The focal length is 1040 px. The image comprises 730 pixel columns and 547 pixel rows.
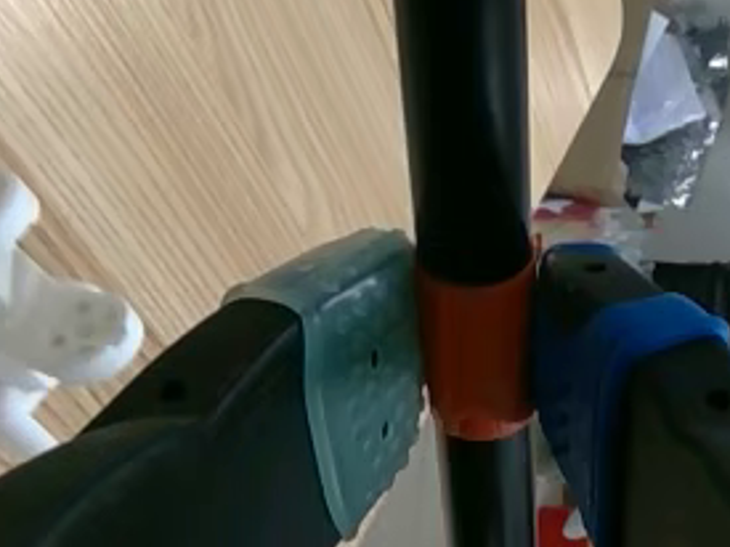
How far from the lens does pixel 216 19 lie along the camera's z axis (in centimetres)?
36.9

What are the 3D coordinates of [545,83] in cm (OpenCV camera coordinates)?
(10.3, -10.8, 58.4)

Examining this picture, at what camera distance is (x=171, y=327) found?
0.369m

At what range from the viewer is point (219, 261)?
1.257ft

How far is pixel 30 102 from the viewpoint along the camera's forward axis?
0.314m

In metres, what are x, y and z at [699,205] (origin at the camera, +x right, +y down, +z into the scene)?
(0.817, -0.165, 2.458)

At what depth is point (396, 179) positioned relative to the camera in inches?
18.69

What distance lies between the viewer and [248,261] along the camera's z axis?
0.397 metres

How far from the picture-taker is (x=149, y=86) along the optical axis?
34.9cm

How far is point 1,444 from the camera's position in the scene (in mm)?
307

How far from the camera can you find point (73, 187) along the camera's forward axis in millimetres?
330

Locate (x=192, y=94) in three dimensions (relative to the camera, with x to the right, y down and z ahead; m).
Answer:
(-0.056, -0.060, 0.365)
